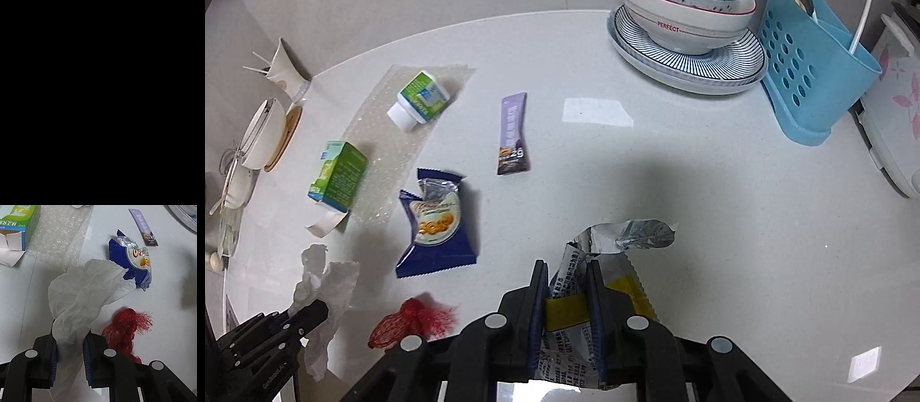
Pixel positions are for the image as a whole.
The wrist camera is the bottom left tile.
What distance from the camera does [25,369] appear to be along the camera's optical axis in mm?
62

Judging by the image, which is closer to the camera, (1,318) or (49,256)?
(1,318)

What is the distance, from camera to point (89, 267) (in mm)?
113

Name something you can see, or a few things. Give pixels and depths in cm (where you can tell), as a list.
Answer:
- purple sachet (143, 226): 26.9 cm
- blue biscuit wrapper (134, 263): 20.0 cm
- crumpled white tissue (84, 289): 10.9 cm
- green box (15, 220): 14.4 cm
- red net (124, 326)

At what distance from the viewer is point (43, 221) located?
210 millimetres

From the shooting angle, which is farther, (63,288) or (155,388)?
(63,288)

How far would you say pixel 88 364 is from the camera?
7.8cm

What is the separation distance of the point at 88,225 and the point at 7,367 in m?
0.237

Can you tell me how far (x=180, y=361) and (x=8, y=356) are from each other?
25.9 centimetres

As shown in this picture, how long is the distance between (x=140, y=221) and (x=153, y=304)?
6.53 inches

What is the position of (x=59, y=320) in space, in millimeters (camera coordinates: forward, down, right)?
(98, 11, -25)

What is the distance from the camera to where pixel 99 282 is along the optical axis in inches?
4.31

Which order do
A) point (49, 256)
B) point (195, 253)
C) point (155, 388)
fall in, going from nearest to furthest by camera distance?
point (155, 388) < point (49, 256) < point (195, 253)

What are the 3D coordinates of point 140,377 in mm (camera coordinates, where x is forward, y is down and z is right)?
(71, 37, 23)

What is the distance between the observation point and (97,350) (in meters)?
0.086

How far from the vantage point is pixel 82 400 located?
16.9 cm

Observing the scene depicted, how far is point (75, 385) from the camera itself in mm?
171

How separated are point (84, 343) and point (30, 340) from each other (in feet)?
0.332
